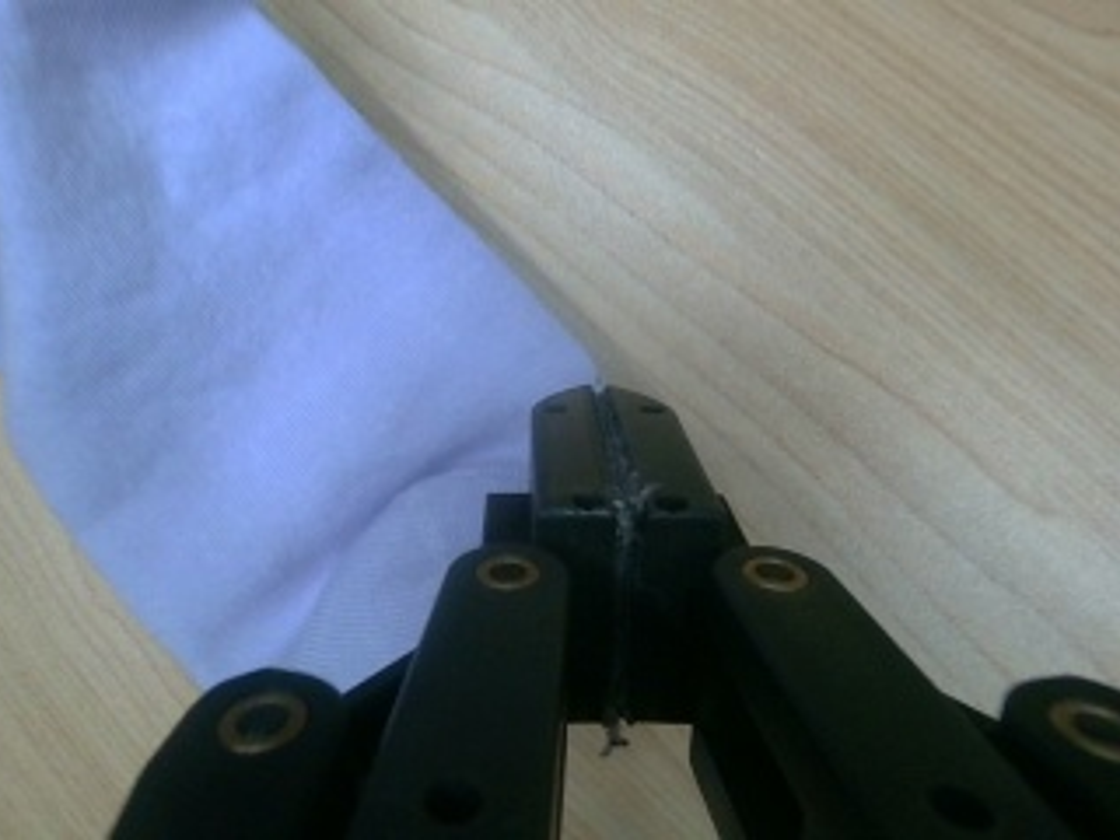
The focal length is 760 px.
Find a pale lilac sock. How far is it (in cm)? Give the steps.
Position in the image: (215, 351)
Edges: (3, 402), (345, 107)
Apparent span = √((345 − 3)² + (402 − 107)²) = 452 px
Physical span ≈ 8.7 cm
Depth = focal length × physical span ÷ apparent span = 760 × 8.7 ÷ 452 = 14.6 cm
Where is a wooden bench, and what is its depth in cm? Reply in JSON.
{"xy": [915, 264], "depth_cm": 15.2}
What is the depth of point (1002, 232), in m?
0.152
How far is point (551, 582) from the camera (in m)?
0.072
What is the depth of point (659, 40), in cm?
16.4
